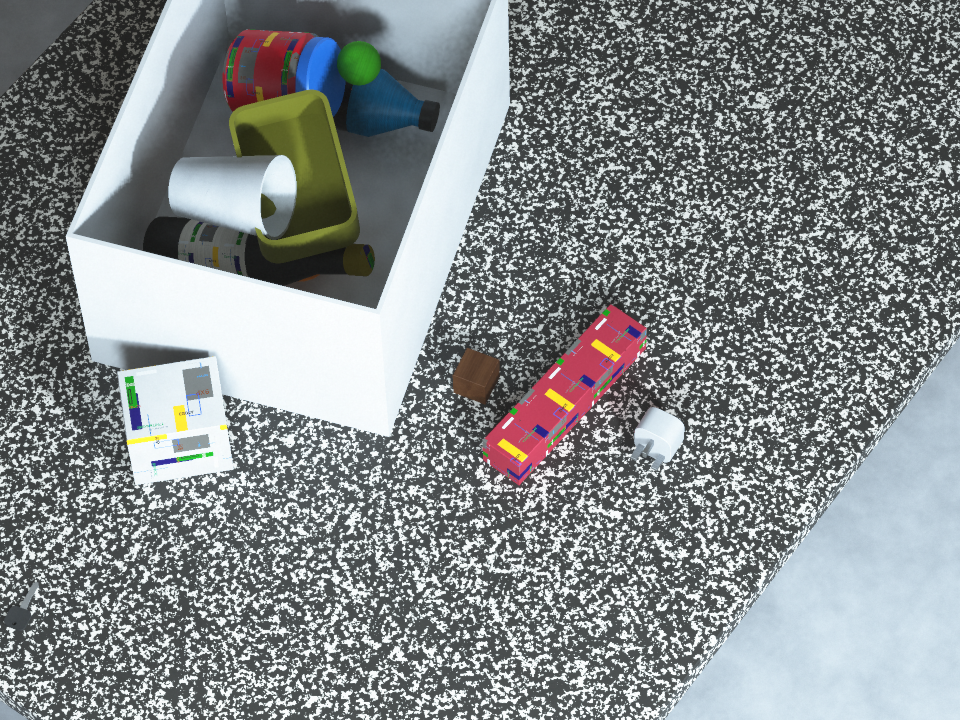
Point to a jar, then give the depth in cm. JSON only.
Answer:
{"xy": [281, 67], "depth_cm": 349.0}

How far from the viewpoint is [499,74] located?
3.56 meters

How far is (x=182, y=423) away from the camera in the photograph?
3.37 metres

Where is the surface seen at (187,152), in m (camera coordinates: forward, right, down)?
(3.626, -0.291, -0.206)

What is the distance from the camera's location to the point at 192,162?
133.91 inches

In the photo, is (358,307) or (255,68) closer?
(358,307)

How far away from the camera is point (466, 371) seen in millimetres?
3454

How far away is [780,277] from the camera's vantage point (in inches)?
139.44

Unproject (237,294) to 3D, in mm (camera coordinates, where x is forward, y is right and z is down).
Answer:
(3314, -220, -60)

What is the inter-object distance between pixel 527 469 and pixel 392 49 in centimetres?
47.8

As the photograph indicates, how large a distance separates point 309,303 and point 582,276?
0.36 m

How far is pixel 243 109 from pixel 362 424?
318mm

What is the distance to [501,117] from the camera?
362.5 centimetres

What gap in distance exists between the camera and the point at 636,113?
364.5cm

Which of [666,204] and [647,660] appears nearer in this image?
[647,660]

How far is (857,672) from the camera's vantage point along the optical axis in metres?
4.02

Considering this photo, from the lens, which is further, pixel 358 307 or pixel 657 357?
pixel 657 357

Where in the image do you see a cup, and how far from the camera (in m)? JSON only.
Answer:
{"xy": [235, 192], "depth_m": 3.364}

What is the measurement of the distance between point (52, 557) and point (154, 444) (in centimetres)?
14.5
